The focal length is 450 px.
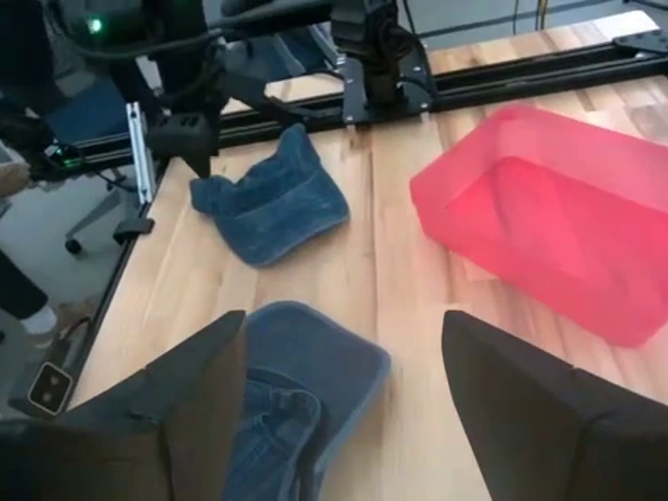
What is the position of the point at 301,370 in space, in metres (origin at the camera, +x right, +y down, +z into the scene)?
(-0.032, 0.115, 0.428)

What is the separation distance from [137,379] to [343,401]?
0.344 m

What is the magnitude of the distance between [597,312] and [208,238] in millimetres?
446

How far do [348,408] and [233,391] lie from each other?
0.302 meters

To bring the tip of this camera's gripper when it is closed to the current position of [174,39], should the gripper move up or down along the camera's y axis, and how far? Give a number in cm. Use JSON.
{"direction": "up", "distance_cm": 20.7}

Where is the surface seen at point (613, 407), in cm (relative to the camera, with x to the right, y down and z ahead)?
(3.9, 2.2, 6.5)

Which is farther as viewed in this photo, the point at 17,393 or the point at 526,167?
the point at 526,167

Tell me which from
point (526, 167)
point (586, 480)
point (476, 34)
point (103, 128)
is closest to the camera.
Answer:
point (586, 480)

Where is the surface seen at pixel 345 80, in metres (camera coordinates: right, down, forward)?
(0.018, -0.275, 0.733)

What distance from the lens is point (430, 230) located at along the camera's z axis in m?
0.504

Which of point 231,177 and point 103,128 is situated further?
point 103,128

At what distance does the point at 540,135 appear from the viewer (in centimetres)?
54.0

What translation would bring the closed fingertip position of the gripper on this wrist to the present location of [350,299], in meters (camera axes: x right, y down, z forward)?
(0.013, 0.034, 0.378)

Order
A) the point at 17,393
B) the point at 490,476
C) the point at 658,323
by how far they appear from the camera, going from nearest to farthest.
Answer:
the point at 490,476
the point at 658,323
the point at 17,393

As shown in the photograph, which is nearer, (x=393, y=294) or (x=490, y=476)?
(x=490, y=476)

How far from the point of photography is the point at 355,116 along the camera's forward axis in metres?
0.672

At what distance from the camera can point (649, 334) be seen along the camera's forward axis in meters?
0.376

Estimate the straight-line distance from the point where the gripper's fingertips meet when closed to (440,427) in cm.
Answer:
31.5

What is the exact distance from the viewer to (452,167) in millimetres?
517

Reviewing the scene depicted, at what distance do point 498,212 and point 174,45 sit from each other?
37.9cm

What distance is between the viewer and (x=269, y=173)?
58.1 cm

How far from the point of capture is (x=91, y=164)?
2.536 feet

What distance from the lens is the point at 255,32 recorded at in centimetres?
96.0

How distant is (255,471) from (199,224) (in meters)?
0.353

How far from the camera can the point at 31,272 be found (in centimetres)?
196.1

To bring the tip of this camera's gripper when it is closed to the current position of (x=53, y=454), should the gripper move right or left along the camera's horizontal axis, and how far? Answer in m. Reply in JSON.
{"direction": "left", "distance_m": 0.026}

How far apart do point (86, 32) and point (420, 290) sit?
384 mm
